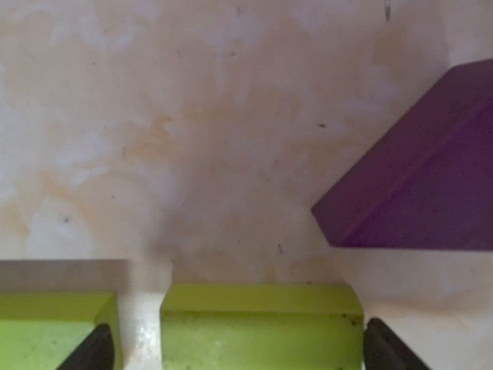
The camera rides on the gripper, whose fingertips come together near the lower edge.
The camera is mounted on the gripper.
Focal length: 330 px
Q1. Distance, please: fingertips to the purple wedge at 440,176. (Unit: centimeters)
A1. 7.0 centimeters from the fingertips.

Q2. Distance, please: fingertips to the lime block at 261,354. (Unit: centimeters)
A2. 0.9 centimeters from the fingertips.

